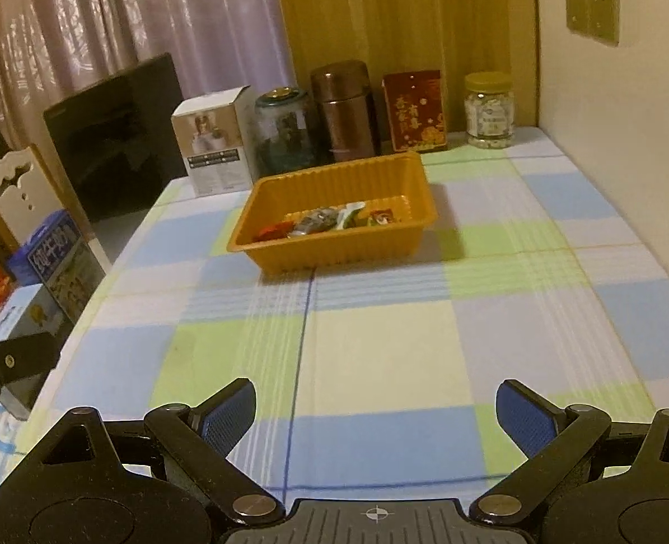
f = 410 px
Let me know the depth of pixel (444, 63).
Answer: Around 75.9 centimeters.
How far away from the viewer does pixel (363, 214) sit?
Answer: 65.8 centimeters or so.
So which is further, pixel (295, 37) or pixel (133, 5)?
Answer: Pixel (133, 5), I'd say.
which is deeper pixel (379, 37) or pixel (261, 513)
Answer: Pixel (379, 37) lies farther out.
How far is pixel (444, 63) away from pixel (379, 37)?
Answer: Straight line: 14.1 centimeters.
